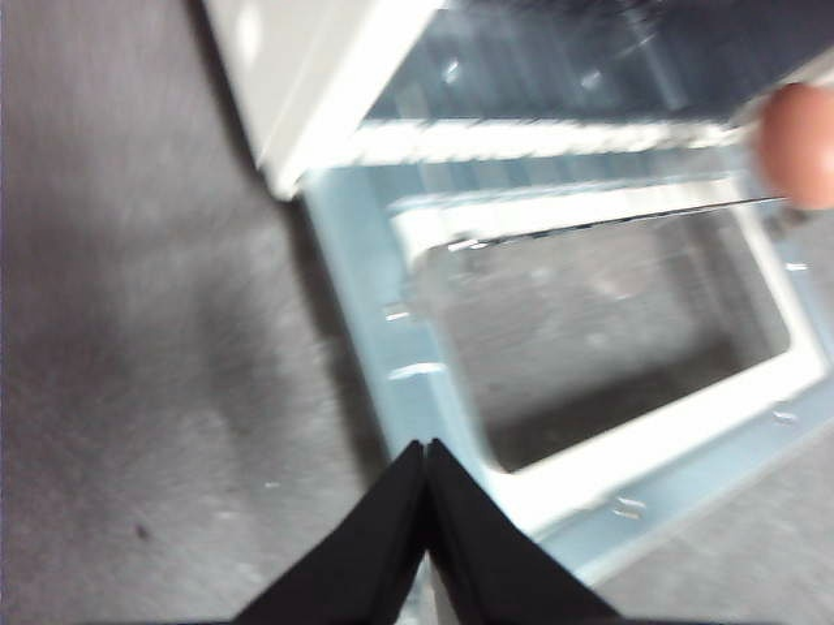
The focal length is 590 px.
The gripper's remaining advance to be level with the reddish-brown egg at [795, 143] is 0.189 m.
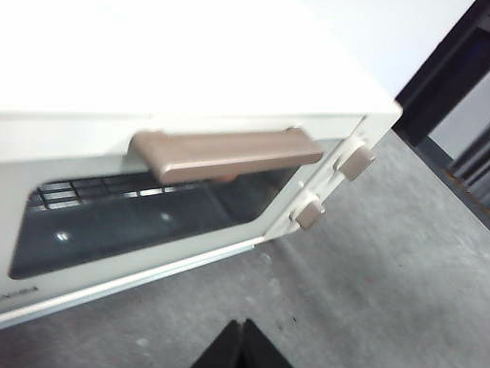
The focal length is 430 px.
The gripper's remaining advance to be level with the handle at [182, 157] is 0.107 m.
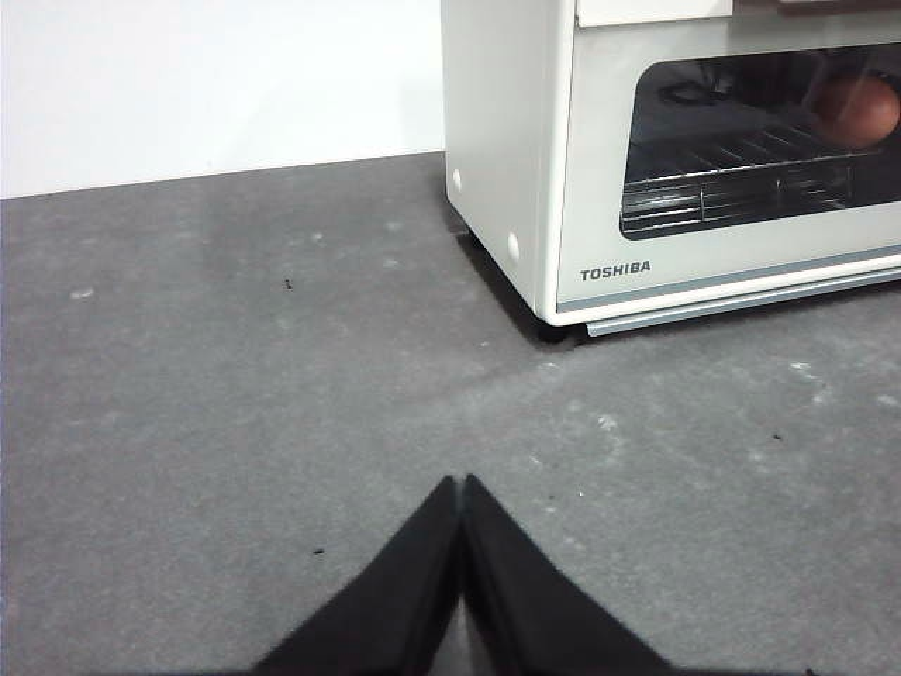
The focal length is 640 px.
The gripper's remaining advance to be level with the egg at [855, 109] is 0.255 m.
